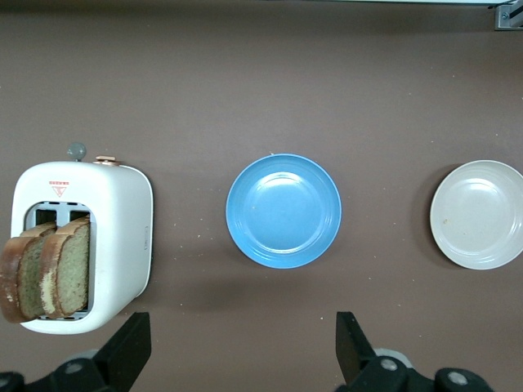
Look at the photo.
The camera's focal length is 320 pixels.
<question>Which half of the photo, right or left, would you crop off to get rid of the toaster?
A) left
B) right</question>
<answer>A</answer>
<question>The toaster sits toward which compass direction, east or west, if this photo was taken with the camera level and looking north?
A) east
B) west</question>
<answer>B</answer>
